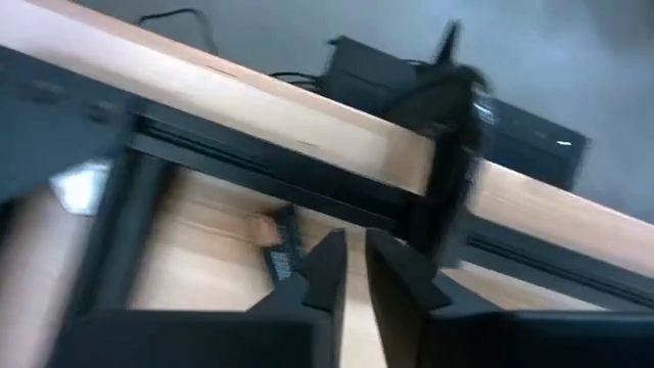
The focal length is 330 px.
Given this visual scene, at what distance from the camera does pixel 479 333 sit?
4.3 centimetres

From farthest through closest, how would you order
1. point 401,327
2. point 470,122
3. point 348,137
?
point 348,137 > point 470,122 > point 401,327

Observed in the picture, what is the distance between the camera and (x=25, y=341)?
0.453 feet

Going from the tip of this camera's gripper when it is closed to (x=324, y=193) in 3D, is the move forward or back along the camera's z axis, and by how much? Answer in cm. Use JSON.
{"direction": "forward", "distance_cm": 3.4}

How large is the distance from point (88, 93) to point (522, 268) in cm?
20.8

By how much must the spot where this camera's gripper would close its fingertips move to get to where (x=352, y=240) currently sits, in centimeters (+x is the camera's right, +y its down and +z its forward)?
(0.1, 0.7, 4.9)

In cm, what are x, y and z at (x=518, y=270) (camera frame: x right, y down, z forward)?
(9.5, 4.2, 16.4)

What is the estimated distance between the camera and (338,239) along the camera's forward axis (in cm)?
9.5

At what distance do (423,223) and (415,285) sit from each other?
78 millimetres

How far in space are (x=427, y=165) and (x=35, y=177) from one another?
0.509ft

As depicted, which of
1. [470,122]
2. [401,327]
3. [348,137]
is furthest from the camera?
[348,137]

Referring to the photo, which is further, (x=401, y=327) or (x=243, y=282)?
(x=243, y=282)

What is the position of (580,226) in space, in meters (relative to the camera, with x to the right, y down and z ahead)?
(0.124, 0.020, 0.162)

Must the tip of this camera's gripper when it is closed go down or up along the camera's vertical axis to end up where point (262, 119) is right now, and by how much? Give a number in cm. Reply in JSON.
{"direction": "up", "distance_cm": 4.8}

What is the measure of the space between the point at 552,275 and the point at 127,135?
206mm

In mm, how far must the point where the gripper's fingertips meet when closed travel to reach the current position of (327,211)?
36

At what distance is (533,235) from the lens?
0.514 feet

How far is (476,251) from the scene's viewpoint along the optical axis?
15.8cm

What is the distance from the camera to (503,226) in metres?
0.156

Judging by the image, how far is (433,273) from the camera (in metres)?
0.073

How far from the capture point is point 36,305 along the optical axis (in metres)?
0.138

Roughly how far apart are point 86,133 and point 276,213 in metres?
0.081

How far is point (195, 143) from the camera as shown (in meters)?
0.135

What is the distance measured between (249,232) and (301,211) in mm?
26

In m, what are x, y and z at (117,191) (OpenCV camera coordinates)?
(-0.084, 0.002, 0.130)

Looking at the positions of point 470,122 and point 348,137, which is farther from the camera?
point 348,137

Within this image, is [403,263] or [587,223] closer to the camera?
[403,263]
